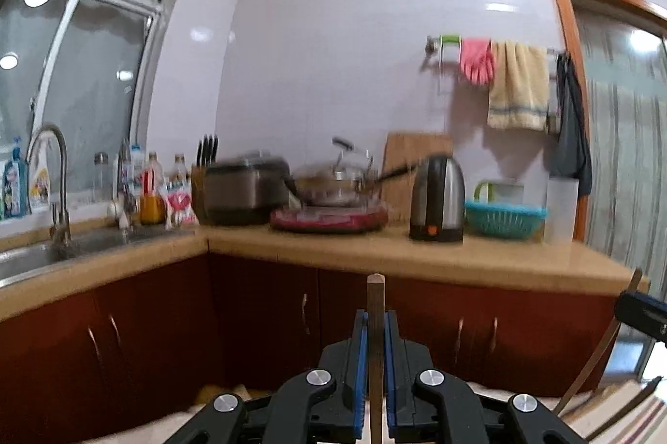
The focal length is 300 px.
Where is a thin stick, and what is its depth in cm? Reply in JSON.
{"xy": [605, 340], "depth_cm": 15.7}
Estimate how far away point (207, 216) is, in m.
0.90
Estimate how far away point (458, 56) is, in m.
0.95
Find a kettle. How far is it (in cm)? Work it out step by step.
Position in the image: (439, 184)
Edges: (435, 240), (440, 154)
Size in pixels = √((440 − 435)² + (240 − 154)²) = 86 px
Actual size ≈ 21.5 cm
Depth = focal length × actual size / size in pixels = 300 × 21.5 / 86 = 75.0 cm
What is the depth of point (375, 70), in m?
1.08
